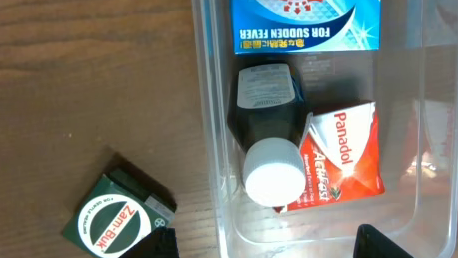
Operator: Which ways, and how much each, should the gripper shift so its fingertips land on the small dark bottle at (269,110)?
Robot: Right 7 millimeters, up 1 millimeter and forward 96 millimeters.
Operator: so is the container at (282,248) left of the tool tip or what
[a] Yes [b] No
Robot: b
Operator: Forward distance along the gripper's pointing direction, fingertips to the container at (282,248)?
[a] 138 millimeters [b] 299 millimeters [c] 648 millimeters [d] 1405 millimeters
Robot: a
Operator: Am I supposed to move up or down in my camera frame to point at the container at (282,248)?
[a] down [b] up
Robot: a
